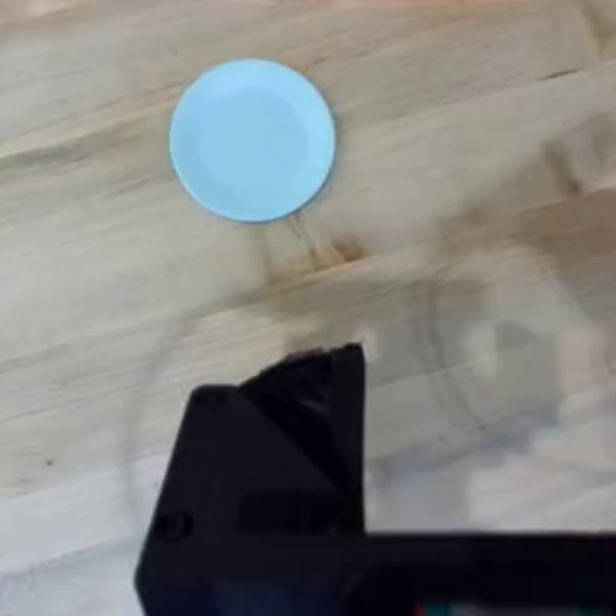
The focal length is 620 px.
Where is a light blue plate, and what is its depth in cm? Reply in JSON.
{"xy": [254, 127], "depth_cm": 44.0}
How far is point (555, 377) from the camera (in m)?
0.45
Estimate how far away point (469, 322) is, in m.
0.45
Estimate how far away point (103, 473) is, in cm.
43.1
